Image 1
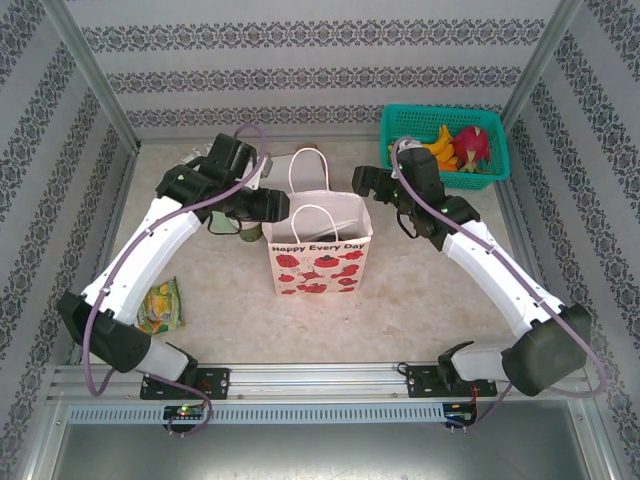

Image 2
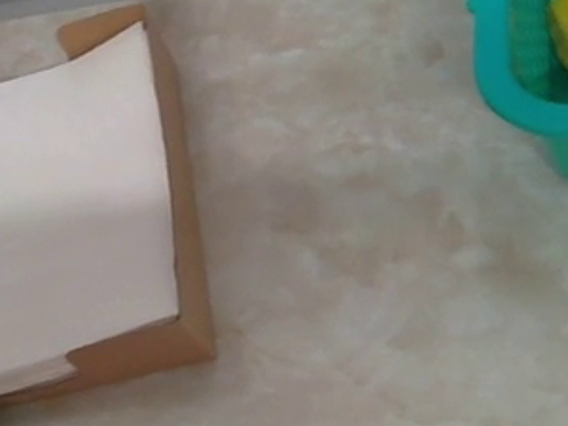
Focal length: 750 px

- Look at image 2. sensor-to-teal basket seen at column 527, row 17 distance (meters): 0.362
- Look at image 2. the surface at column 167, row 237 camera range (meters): 0.371
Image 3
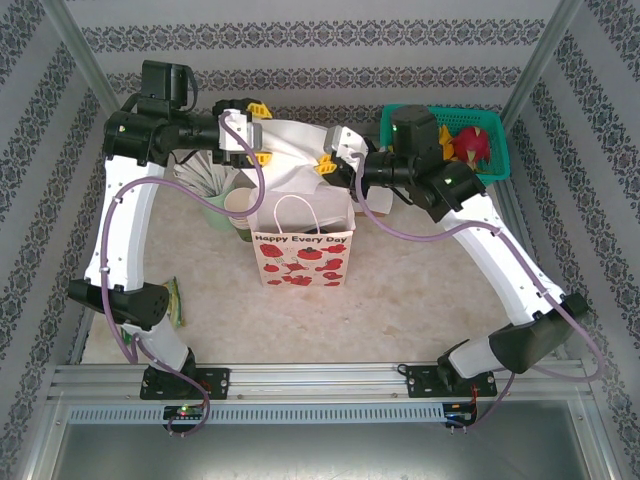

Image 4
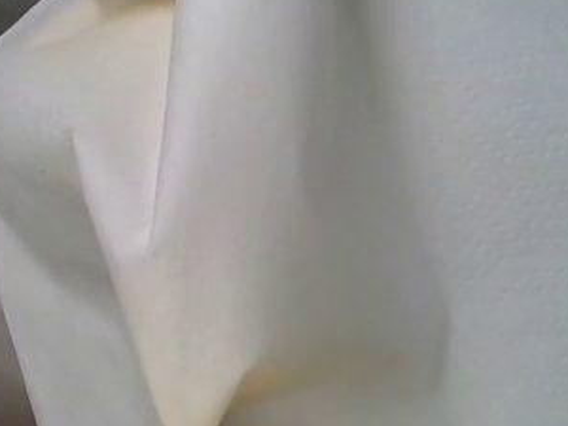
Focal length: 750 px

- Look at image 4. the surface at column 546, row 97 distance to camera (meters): 0.117
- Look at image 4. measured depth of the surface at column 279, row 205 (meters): 0.096
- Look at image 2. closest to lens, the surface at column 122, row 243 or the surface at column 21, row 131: surface at column 122, row 243
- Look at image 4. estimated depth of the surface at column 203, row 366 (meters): 0.089
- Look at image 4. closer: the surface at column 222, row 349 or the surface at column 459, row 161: surface at column 222, row 349
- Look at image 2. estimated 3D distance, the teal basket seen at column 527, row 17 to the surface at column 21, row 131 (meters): 0.286
